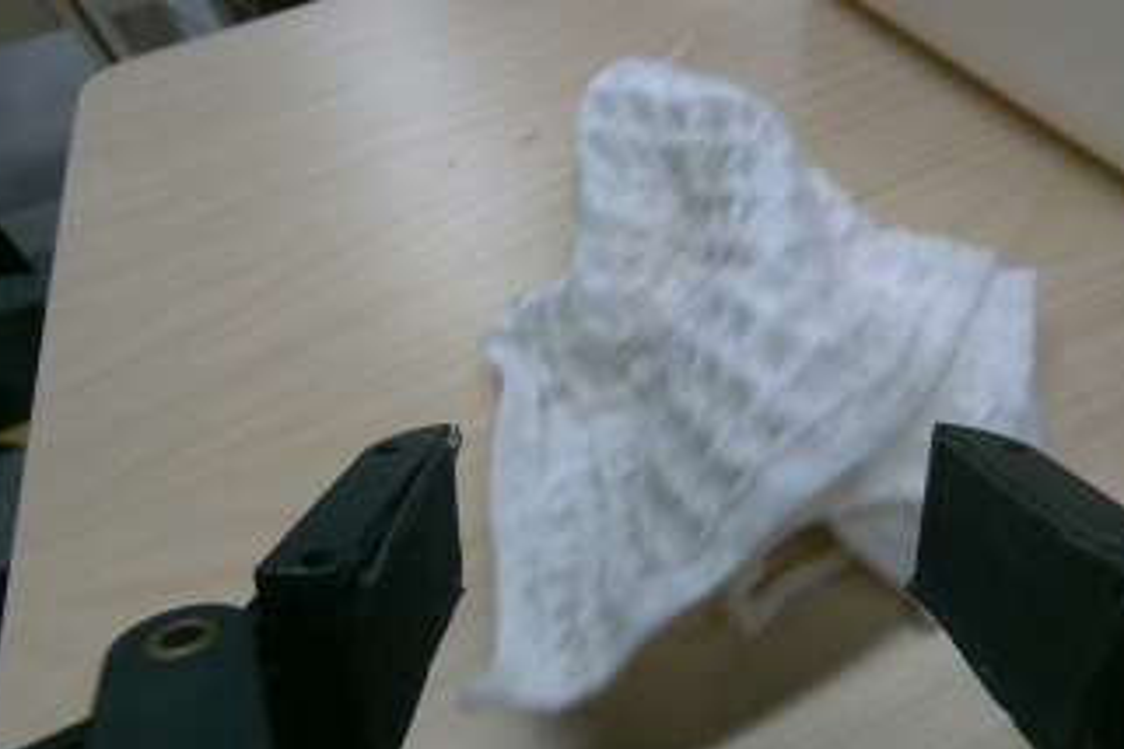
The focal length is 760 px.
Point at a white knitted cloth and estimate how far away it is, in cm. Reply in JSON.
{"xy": [796, 386], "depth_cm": 16.0}
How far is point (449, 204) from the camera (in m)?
0.279
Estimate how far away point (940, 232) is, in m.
0.237
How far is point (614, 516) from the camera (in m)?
0.173
